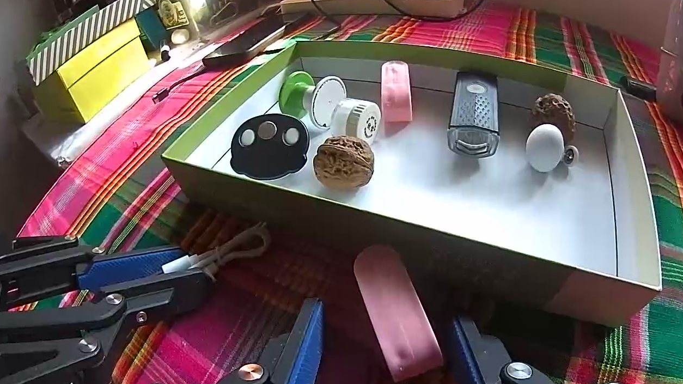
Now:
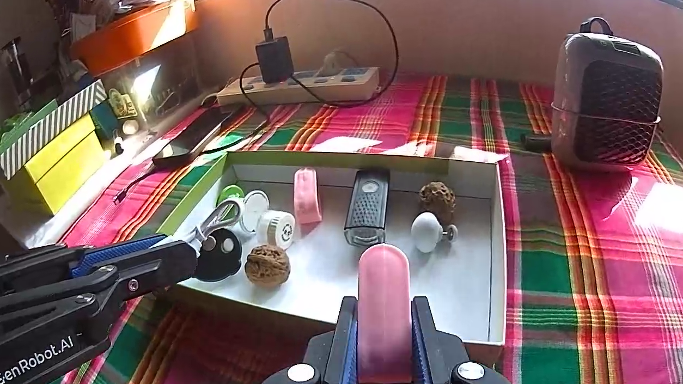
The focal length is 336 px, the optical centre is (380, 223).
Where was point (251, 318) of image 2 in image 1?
[322, 222]
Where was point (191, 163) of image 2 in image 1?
[248, 62]
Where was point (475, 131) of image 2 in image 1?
[574, 64]
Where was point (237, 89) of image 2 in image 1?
out of view
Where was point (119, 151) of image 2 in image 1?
[165, 58]
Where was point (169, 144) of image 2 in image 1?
[223, 46]
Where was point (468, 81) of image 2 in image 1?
[558, 19]
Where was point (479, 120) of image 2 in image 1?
[575, 54]
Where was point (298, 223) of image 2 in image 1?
[384, 120]
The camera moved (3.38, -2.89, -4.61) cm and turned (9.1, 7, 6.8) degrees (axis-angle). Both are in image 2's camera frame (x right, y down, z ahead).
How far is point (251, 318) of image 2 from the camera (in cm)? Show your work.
Same point in image 1: (322, 222)
Lens distortion: too large to triangulate
Depth ~ 17.6 cm
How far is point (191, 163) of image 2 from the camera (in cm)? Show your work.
Same point in image 1: (248, 62)
Lens distortion: too large to triangulate
Depth ~ 35.6 cm
